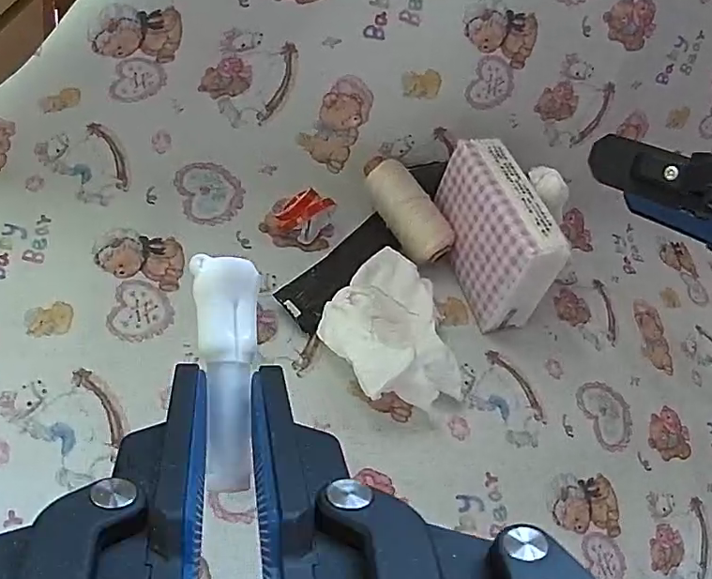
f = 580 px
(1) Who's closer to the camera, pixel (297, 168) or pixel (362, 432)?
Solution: pixel (362, 432)
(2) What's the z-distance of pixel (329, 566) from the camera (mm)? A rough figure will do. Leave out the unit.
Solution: 73
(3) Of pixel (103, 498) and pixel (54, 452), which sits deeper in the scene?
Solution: pixel (54, 452)
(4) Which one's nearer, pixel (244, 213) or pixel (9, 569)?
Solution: pixel (9, 569)
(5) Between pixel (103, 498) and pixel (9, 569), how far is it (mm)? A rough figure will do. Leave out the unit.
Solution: 18
